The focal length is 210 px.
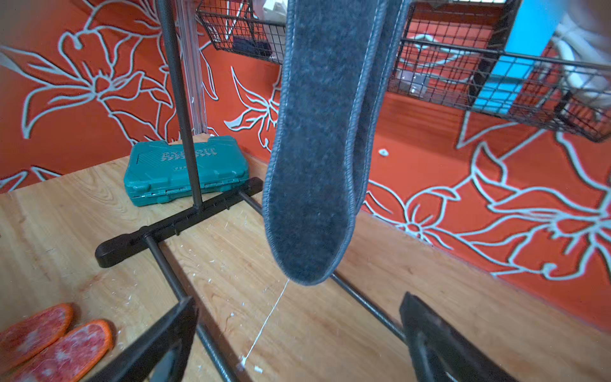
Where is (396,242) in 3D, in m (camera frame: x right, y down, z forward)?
(0.202, 0.108, 0.444)

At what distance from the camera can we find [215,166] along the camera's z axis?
0.485m

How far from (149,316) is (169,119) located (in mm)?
587

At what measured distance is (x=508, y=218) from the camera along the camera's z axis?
388 mm

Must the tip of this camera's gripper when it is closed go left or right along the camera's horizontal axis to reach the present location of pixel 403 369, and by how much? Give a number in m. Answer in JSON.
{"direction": "right", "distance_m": 0.132}

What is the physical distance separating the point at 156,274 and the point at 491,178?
581 mm

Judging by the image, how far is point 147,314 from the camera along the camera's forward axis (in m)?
0.282

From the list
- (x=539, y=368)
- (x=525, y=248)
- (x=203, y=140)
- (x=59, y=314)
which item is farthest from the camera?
(x=203, y=140)

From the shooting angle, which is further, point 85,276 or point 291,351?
point 85,276

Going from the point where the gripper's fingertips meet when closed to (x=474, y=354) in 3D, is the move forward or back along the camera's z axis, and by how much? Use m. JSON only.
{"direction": "back", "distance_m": 0.033}

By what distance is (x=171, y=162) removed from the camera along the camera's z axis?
473 mm

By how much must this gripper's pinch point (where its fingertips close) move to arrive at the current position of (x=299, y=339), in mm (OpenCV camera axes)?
(1, 137, 186)

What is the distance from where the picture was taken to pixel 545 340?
320 millimetres

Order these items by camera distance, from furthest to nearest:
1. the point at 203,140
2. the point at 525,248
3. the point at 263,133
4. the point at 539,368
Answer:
the point at 203,140, the point at 263,133, the point at 525,248, the point at 539,368

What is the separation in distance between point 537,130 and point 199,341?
1.844 ft

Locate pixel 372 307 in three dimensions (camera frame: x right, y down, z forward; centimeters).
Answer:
(10.9, 16.8, 31.7)

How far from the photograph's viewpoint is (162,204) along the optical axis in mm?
445

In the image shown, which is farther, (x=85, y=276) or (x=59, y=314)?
(x=85, y=276)

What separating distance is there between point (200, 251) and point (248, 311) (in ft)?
0.441

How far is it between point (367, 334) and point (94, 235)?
46.6 cm

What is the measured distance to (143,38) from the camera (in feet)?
1.832

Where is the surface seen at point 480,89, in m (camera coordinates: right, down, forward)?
(0.195, -0.096, 0.229)

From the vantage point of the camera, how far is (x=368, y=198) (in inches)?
20.57

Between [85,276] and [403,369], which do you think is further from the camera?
[85,276]

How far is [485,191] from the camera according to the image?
15.41 inches

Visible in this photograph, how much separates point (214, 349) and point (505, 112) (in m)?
0.406

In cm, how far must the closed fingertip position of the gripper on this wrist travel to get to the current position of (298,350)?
22.7
